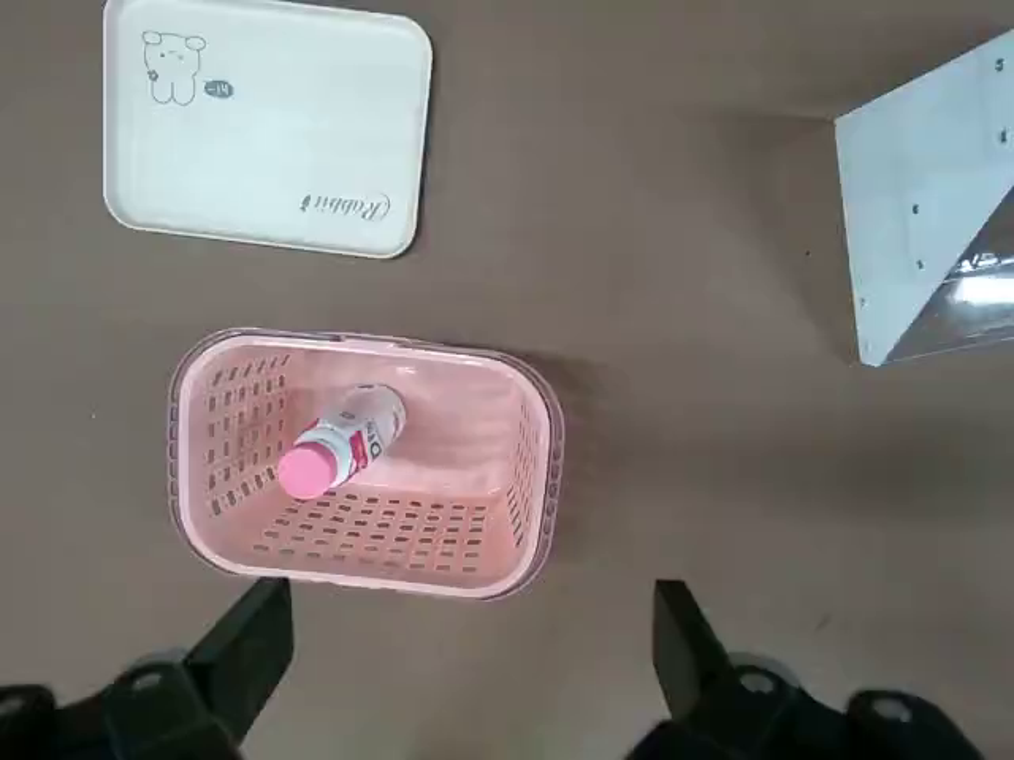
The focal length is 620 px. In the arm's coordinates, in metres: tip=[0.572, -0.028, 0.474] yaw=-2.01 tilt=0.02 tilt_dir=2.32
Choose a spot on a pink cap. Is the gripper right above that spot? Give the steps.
Pink cap: pixel (308, 467)
Going straight down, the gripper lands at: (514, 368)
Gap right in the image ≈ -0.142 m
Gap up in the image ≈ -0.044 m
Image right, in the arm's axes = (cos(yaw), sin(yaw)) = (cos(-2.01), sin(-2.01)) = (-0.425, -0.905)
Image up, in the arm's axes = (-sin(yaw), cos(yaw)) = (0.905, -0.425)
Move = gap right × image right + gap up × image up = -0.142 × (-0.425, -0.905) + (-0.044) × (0.905, -0.425) = (0.021, 0.147) m
New position = tip + move = (0.572, -0.028) + (0.021, 0.147) = (0.593, 0.119) m
Distance to move = √(0.021² + 0.147²) = 0.148 m
Lined up (within 0.02 m)? 0.148 ≥ 0.02, so no
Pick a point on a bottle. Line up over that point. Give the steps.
Bottle: pixel (357, 426)
Going straight down, the gripper lands at: (514, 368)
Gap right in the image ≈ -0.123 m
Gap up in the image ≈ -0.029 m
Image right, in the arm's axes = (cos(yaw), sin(yaw)) = (cos(-2.01), sin(-2.01)) = (-0.425, -0.905)
Image up, in the arm's axes = (-sin(yaw), cos(yaw)) = (0.905, -0.425)
Move = gap right × image right + gap up × image up = -0.123 × (-0.425, -0.905) + (-0.029) × (0.905, -0.425) = (0.026, 0.124) m
New position = tip + move = (0.572, -0.028) + (0.026, 0.124) = (0.598, 0.096) m
Distance to move = √(0.026² + 0.124²) = 0.127 m
Lined up before moving (within 0.02 m)? 0.127 ≥ 0.02, so no
